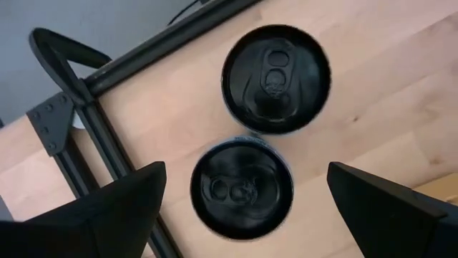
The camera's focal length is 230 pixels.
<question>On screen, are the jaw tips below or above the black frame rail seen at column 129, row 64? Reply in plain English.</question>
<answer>In the picture, the jaw tips are below the black frame rail seen at column 129, row 64.</answer>
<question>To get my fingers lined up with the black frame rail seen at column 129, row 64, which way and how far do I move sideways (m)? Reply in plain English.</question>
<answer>For the fingers to line up with the black frame rail seen at column 129, row 64, the hand should shift 0.127 meters left.</answer>
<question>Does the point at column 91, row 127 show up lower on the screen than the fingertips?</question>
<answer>No.</answer>
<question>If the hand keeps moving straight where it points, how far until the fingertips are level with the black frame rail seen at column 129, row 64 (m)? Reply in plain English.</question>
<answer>In the pointing direction, the distance still to close between the jaws and the black frame rail seen at column 129, row 64 is 0.177 meters.</answer>
